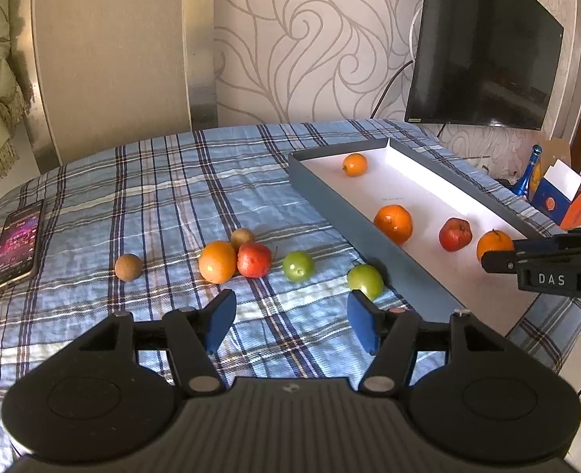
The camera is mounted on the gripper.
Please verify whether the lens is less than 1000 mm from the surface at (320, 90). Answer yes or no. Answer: Yes.
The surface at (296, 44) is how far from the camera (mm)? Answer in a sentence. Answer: It's 529 mm away.
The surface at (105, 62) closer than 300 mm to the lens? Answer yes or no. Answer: No.
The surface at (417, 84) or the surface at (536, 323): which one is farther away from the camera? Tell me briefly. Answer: the surface at (417, 84)
